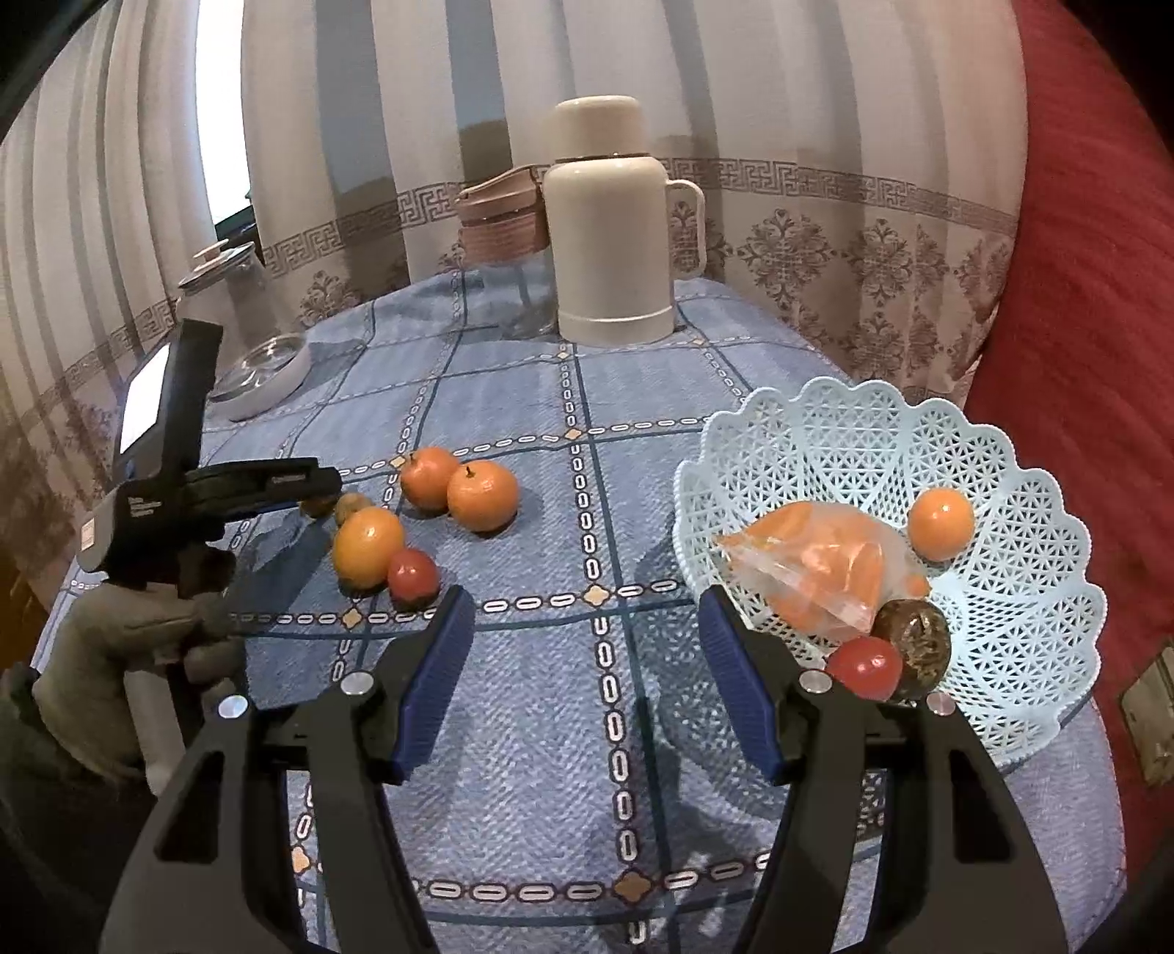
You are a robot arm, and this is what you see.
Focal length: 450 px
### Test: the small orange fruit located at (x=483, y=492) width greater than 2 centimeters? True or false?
true

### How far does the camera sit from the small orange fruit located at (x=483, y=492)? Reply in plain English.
About 23.0 centimeters.

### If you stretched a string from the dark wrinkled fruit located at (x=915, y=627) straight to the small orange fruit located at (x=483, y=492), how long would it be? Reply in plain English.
roughly 21.2 centimeters

